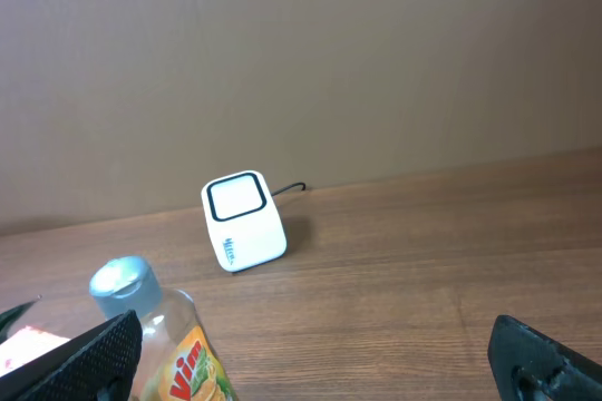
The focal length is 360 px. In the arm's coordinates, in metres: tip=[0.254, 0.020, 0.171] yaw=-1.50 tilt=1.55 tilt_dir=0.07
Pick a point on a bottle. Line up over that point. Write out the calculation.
Bottle: pixel (181, 372)
Spot straight below the gripper: below the image
Gap right in the image ~ -0.097 m
Gap up in the image ~ 0.072 m
Image right, in the arm's axes = (cos(yaw), sin(yaw)) = (cos(-1.50), sin(-1.50)) = (0.071, -0.997)
Image up, in the arm's axes = (-sin(yaw), cos(yaw)) = (0.997, 0.071)
Move = gap right * image right + gap up * image up = -0.097 * (0.071, -0.997) + 0.072 * (0.997, 0.071) = (0.065, 0.102) m
Goal = tip + move = (0.254, 0.020) + (0.065, 0.102) = (0.319, 0.122) m
Distance to move = sqrt(0.065**2 + 0.102**2) = 0.121 m
Lined up before the move (within 0.02 m)? 0.121 >= 0.02, so no
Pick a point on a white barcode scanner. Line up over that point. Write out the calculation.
White barcode scanner: pixel (248, 238)
Spot straight below the gripper: below the image
Gap right in the image ~ -0.116 m
Gap up in the image ~ 0.312 m
Image right, in the arm's axes = (cos(yaw), sin(yaw)) = (cos(-1.50), sin(-1.50)) = (0.071, -0.997)
Image up, in the arm's axes = (-sin(yaw), cos(yaw)) = (0.997, 0.071)
Move = gap right * image right + gap up * image up = -0.116 * (0.071, -0.997) + 0.312 * (0.997, 0.071) = (0.303, 0.138) m
Goal = tip + move = (0.254, 0.020) + (0.303, 0.138) = (0.557, 0.158) m
Distance to move = sqrt(0.303**2 + 0.138**2) = 0.333 m
Lined up before the move (within 0.02 m)? 0.333 >= 0.02, so no
